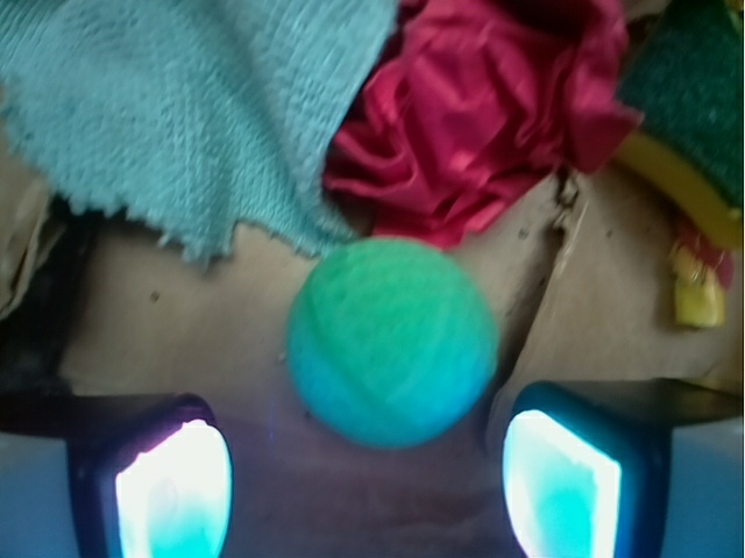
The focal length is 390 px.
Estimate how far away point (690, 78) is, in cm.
6.9
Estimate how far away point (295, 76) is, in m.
0.062
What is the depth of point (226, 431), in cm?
9.1
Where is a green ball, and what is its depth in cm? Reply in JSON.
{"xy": [392, 342], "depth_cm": 6.1}
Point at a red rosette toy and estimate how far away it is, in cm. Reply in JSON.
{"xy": [489, 105], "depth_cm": 5.5}
